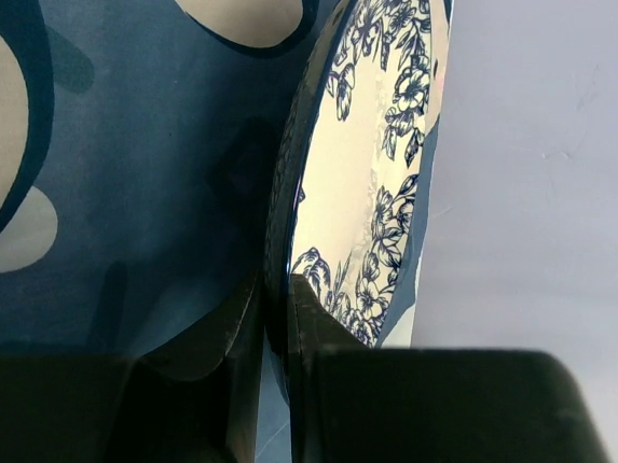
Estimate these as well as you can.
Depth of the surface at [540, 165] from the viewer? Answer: 51.7 centimetres
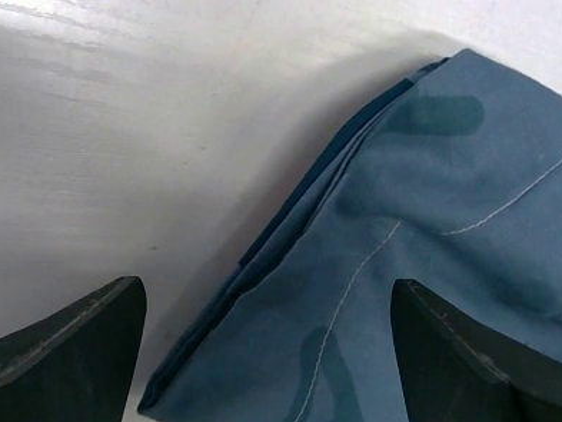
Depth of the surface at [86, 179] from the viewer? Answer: 13.7 centimetres
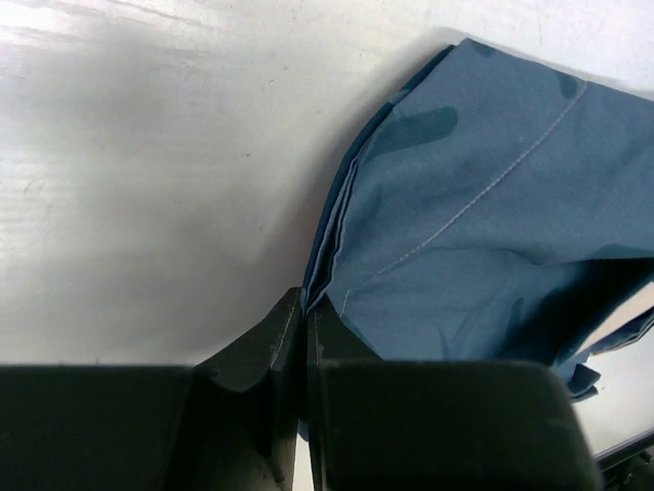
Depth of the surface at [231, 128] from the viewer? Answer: 12.5 centimetres
